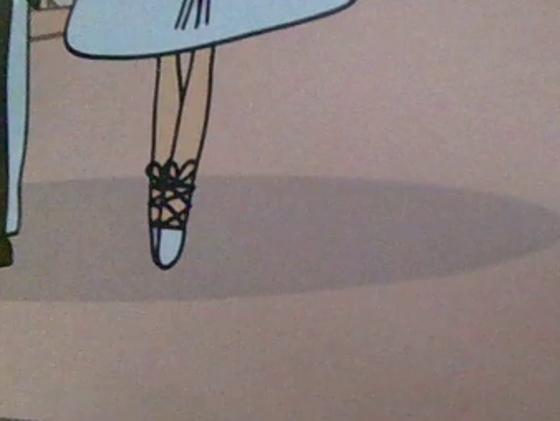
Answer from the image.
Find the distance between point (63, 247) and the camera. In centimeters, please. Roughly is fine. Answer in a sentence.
The z-distance from the camera to point (63, 247) is 7 centimeters.
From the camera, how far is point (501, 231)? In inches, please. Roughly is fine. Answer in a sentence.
The distance between the lens and point (501, 231) is 2 inches.
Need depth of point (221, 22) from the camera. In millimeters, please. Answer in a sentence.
Looking through the camera, point (221, 22) is about 66 millimeters away.
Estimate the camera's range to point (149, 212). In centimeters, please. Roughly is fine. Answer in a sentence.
Point (149, 212) lies at roughly 7 centimeters from the camera.
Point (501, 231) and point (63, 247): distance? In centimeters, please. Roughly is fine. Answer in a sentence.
The distance from point (501, 231) to point (63, 247) is 4 centimeters.
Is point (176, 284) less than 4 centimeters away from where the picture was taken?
No
